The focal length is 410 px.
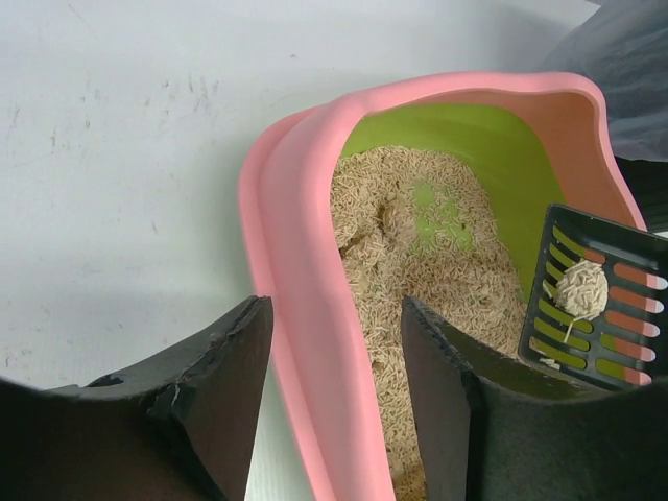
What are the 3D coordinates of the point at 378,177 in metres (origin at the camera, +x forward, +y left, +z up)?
(0.363, -0.039, 0.068)

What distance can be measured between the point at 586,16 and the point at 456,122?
35.6 cm

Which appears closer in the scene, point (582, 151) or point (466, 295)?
point (582, 151)

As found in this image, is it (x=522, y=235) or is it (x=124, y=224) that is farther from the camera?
(x=522, y=235)

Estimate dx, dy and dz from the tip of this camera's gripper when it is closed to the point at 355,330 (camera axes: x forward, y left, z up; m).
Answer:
(0.053, -0.010, -0.019)

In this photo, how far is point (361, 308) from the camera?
0.30 m

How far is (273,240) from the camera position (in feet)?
0.79

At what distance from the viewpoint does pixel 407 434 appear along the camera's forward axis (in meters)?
0.33

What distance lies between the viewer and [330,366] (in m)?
0.21

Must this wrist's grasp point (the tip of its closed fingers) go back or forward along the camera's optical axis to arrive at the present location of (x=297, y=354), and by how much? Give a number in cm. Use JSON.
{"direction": "forward", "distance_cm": 9.1}

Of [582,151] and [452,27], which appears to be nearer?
[582,151]

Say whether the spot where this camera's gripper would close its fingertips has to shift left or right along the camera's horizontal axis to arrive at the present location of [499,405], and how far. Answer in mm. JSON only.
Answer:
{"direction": "right", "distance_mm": 24}

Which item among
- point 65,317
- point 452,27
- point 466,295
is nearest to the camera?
point 65,317

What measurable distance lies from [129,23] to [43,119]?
107 millimetres

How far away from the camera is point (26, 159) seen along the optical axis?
293 millimetres

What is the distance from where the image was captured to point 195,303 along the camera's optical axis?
31.4 cm

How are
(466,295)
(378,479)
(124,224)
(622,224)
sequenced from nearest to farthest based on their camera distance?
(378,479), (622,224), (124,224), (466,295)

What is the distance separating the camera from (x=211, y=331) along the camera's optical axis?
4.15 inches

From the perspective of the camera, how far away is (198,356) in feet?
0.29

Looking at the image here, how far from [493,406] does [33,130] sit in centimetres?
35.9

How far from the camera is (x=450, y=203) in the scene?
400mm

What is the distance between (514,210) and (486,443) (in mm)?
364

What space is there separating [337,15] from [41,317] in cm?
36.9

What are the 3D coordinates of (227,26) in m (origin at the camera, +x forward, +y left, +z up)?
(0.361, 0.096, 0.203)

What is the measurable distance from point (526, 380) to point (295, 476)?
0.957ft

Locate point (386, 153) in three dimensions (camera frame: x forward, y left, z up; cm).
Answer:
(36.8, -4.7, 9.1)

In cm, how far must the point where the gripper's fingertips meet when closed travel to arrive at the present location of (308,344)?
8.7
